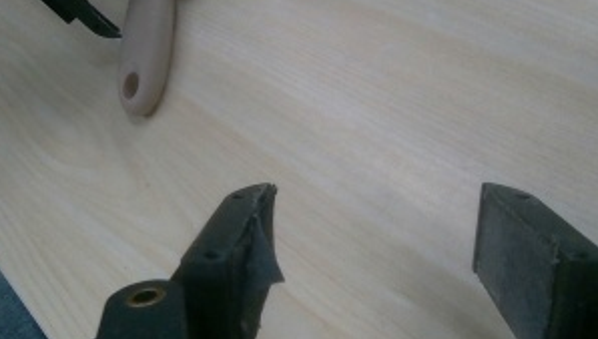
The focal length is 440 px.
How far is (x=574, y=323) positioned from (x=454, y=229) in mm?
79

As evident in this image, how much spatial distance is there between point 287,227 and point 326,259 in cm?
2.0

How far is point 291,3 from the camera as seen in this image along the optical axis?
0.715ft

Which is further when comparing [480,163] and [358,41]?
[358,41]

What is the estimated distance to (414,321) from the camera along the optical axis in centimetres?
13.7

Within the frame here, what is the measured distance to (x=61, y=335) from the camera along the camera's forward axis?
0.181 meters

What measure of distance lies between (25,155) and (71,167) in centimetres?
3.4

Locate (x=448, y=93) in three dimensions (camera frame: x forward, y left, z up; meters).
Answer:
(0.168, -0.059, 0.030)

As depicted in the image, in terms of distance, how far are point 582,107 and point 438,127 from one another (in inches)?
1.99

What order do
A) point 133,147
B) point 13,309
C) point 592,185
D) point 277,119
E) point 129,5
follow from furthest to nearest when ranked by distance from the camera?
point 13,309
point 129,5
point 133,147
point 277,119
point 592,185

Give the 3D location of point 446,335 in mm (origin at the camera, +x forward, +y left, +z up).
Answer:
(132, -46, -52)

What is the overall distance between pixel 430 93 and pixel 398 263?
0.069 meters

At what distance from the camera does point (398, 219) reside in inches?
6.03

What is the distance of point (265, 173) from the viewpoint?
0.593ft

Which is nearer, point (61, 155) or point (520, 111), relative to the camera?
point (520, 111)

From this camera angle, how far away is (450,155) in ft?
0.514

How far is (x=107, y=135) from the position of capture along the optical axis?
8.71 inches

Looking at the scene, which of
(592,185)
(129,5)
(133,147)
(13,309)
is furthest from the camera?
(13,309)

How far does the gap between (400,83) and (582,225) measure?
3.38 inches

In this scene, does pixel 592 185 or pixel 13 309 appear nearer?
pixel 592 185

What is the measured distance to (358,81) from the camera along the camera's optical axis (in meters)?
0.184

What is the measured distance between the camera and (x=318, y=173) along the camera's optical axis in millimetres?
172

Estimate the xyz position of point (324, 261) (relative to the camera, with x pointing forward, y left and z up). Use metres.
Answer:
(0.156, -0.009, -0.033)
